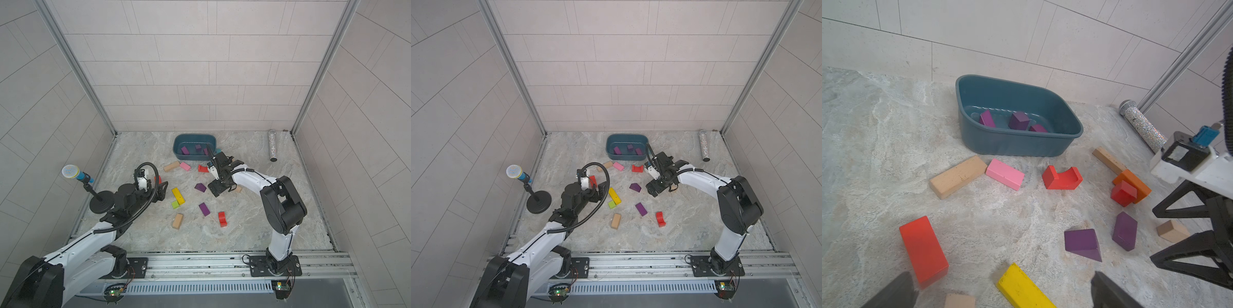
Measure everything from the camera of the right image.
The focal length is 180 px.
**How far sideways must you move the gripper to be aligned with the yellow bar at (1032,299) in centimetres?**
2.9 cm to the right

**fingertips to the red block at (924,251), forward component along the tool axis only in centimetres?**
~7.4 cm

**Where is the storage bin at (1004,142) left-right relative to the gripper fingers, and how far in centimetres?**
0.3 cm to the left

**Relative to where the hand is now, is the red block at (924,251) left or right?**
Left

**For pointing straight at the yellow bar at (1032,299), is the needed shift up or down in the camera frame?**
Down

